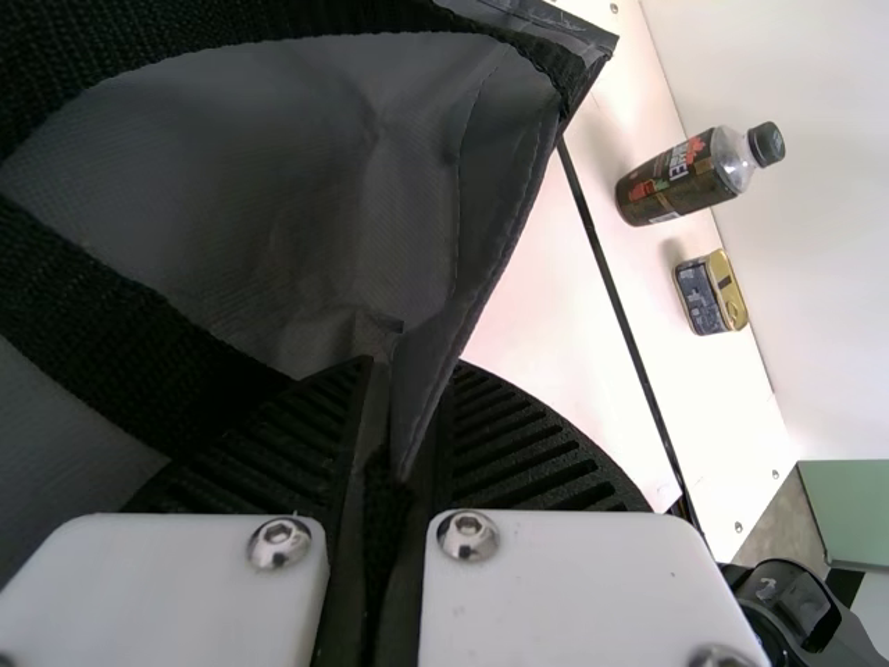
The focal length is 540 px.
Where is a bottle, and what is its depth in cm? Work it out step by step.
Pixel: (709, 170)
Edges: (685, 142), (716, 203)
Span in pixels = sqrt((716 - 685)^2 + (203 - 142)^2) = 68 px
Real span: about 7.1 cm
Distance from the camera = focal length * real span / span in pixels = 540 * 7.1 / 68 = 56.4 cm
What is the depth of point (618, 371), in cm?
55.1
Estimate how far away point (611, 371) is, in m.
0.544
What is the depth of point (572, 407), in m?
0.499
